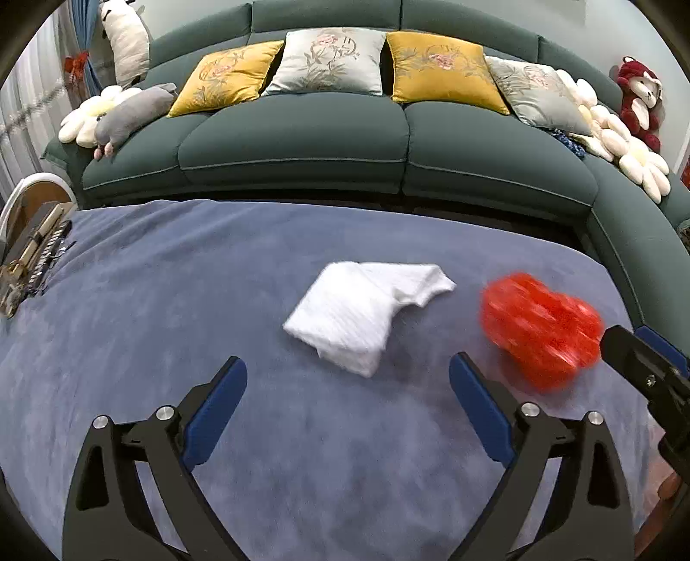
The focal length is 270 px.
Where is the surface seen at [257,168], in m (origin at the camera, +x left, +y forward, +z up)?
(0.249, 0.677, 0.313)

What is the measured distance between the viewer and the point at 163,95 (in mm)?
752

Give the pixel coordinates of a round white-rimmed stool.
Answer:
[39, 185]

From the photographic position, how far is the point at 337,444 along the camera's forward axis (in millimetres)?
153

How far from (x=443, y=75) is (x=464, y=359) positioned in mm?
976

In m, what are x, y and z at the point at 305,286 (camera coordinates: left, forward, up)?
(0.035, 0.232, -0.006)

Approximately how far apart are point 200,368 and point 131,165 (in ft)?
3.10

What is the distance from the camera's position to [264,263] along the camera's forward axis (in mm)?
248

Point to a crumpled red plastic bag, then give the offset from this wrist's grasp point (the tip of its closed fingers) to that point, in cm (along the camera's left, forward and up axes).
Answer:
[541,330], offset (-11.8, -0.5, 0.4)

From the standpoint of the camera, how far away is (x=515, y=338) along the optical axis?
0.14 metres

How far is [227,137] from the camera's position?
640 mm

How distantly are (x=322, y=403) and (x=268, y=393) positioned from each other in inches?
1.59

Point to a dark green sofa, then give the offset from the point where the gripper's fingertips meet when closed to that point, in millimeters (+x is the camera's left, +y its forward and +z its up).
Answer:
(302,142), offset (114, 500, 399)

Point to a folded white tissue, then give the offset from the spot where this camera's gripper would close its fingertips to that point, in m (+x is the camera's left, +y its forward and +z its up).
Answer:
(362, 313), offset (-0.012, 0.048, 0.012)

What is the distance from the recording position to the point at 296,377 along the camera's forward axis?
0.598 feet

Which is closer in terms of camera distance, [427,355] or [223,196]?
[427,355]

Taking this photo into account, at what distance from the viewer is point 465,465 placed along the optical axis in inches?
5.43

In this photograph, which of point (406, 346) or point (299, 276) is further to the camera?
point (299, 276)

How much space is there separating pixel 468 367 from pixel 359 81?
94.2 cm

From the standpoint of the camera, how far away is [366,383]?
180 mm

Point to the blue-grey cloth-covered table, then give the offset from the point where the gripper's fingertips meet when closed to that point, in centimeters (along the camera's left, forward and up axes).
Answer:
[173, 302], offset (16.8, 8.7, 1.2)

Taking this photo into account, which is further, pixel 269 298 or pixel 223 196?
pixel 223 196
